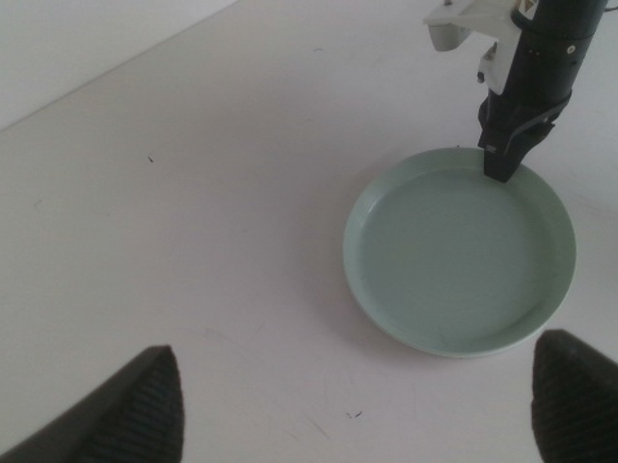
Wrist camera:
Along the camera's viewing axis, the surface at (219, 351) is 0.480m out.
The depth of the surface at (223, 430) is 0.443m.
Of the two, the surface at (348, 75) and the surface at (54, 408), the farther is the surface at (348, 75).
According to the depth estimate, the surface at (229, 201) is 0.569m from the camera.
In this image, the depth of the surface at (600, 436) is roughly 0.090m.
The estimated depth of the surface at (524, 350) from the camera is 0.453m.
